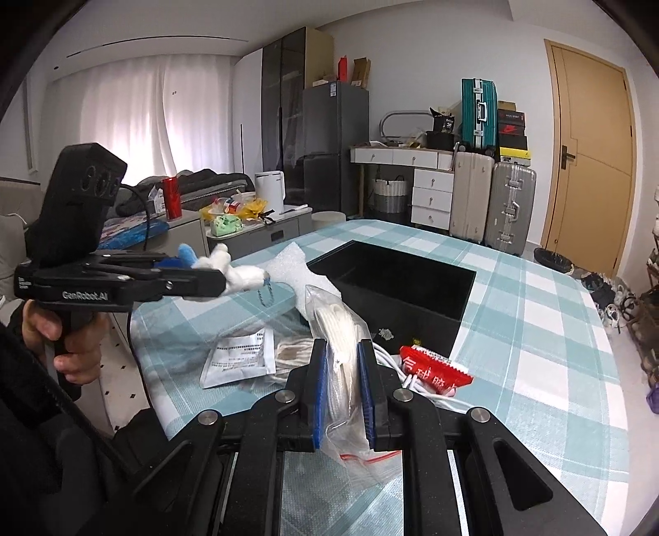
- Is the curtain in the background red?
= No, it's white.
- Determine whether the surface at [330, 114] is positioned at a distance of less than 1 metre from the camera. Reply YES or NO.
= NO.
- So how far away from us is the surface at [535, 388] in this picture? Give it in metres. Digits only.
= 0.194
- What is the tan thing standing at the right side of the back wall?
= A door with a dark handle
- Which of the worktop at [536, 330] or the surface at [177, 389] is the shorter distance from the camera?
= surface at [177, 389]
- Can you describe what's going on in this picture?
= A gripper is closing on or holding a clear plastic bag with something white inside, over a table covered with a checked cloth. A person's hand holds another black device at the left, and an open black box, a white packet and a red packet lie on the table. Behind it is a lived-in room with a curtained window, a dark fridge, suitcases and a wooden door.
